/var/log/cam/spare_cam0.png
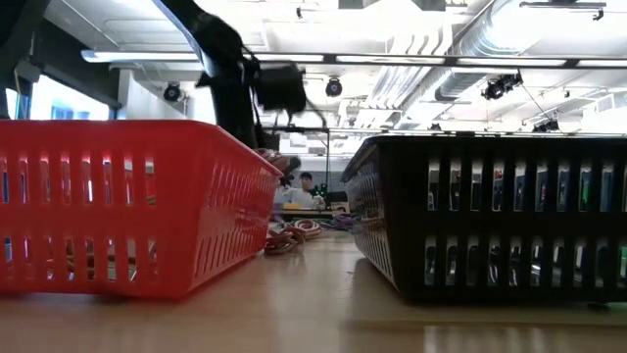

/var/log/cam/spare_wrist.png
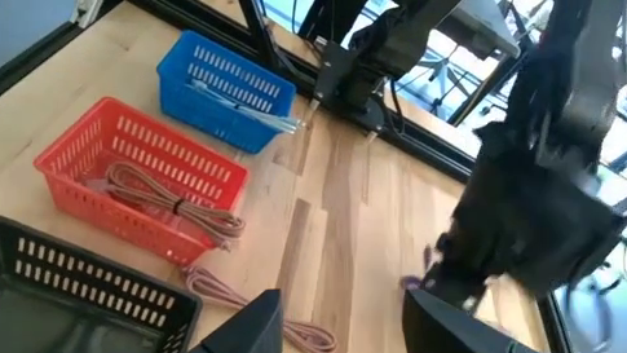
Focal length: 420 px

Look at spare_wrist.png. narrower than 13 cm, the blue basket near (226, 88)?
No
